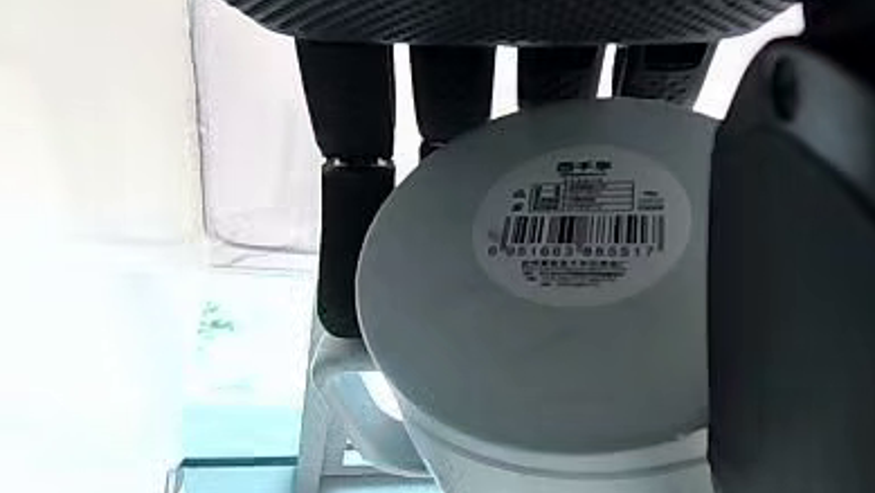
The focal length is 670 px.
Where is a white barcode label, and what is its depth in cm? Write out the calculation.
Position in the image: (583, 228)
Edges: (475, 226), (689, 226)
Size in the image = 689 - 475 = 214 px
True size ≈ 3.0 cm
Distance from the camera = focal length × true size / size in the image = 670 × 3.0 / 214 = 9.4 cm
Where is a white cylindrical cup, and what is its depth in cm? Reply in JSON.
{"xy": [531, 269], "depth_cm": 9.0}
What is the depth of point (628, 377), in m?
0.08
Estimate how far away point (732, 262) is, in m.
0.06
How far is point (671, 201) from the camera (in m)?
0.09
